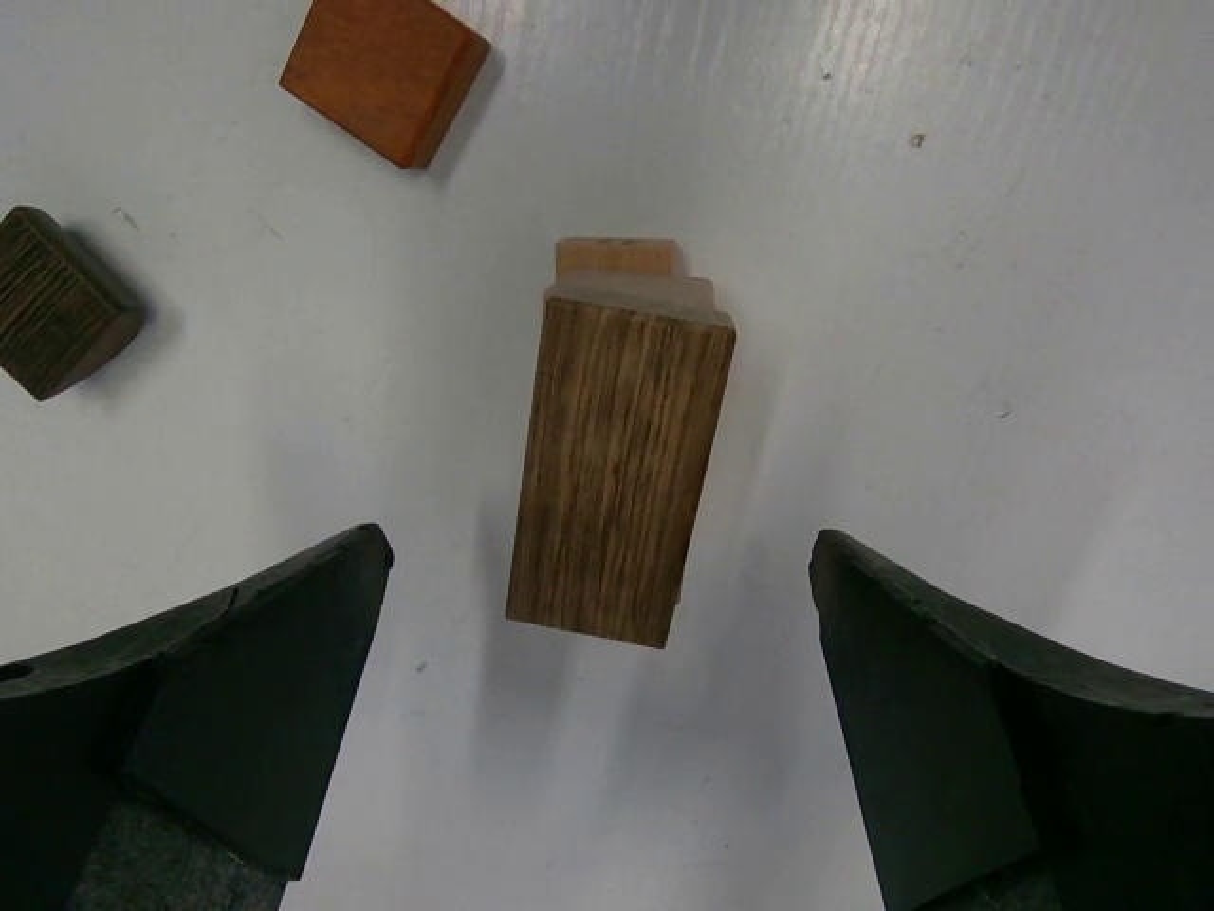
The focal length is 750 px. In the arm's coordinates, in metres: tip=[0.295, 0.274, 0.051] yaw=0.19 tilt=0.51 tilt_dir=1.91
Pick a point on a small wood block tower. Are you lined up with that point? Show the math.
Small wood block tower: pixel (617, 465)
Where the gripper would land: (595, 543)
Gap right in the picture ≈ 0.007 m
Gap up in the picture ≈ 0.025 m
Picture right, in the arm's axes = (cos(yaw), sin(yaw)) = (cos(0.19), sin(0.19)) = (0.982, 0.189)
Picture up, in the arm's axes = (-sin(yaw), cos(yaw)) = (-0.189, 0.982)
Move = gap right × picture right + gap up × picture up = 0.007 × (0.982, 0.189) + 0.025 × (-0.189, 0.982) = (0.002, 0.026) m
Goal = tip + move = (0.295, 0.274) + (0.002, 0.026) = (0.297, 0.300) m
Length of the move = √(0.002² + 0.026²) = 0.026 m
Lined up (within 0.02 m)? 0.026 ≥ 0.02, so no
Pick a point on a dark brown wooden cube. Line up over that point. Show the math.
Dark brown wooden cube: pixel (57, 306)
Where the gripper would land: (595, 543)
Gap right in the picture ≈ -0.123 m
Gap up in the picture ≈ 0.042 m
Picture right, in the arm's axes = (cos(yaw), sin(yaw)) = (cos(0.19), sin(0.19)) = (0.982, 0.189)
Picture up, in the arm's axes = (-sin(yaw), cos(yaw)) = (-0.189, 0.982)
Move = gap right × picture right + gap up × picture up = -0.123 × (0.982, 0.189) + 0.042 × (-0.189, 0.982) = (-0.129, 0.018) m
Goal = tip + move = (0.295, 0.274) + (-0.129, 0.018) = (0.166, 0.292) m
Length of the move = √((-0.129)² + 0.018²) = 0.130 m
Lined up before the move (within 0.02 m)? 0.130 ≥ 0.02, so no
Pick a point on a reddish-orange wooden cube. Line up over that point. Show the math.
Reddish-orange wooden cube: pixel (384, 73)
Where the gripper would land: (595, 543)
Gap right in the picture ≈ -0.043 m
Gap up in the picture ≈ 0.088 m
Picture right, in the arm's axes = (cos(yaw), sin(yaw)) = (cos(0.19), sin(0.19)) = (0.982, 0.189)
Picture up, in the arm's axes = (-sin(yaw), cos(yaw)) = (-0.189, 0.982)
Move = gap right × picture right + gap up × picture up = -0.043 × (0.982, 0.189) + 0.088 × (-0.189, 0.982) = (-0.059, 0.078) m
Goal = tip + move = (0.295, 0.274) + (-0.059, 0.078) = (0.236, 0.352) m
Length of the move = √((-0.059)² + 0.078²) = 0.098 m
Lined up before the move (within 0.02 m)? 0.098 ≥ 0.02, so no
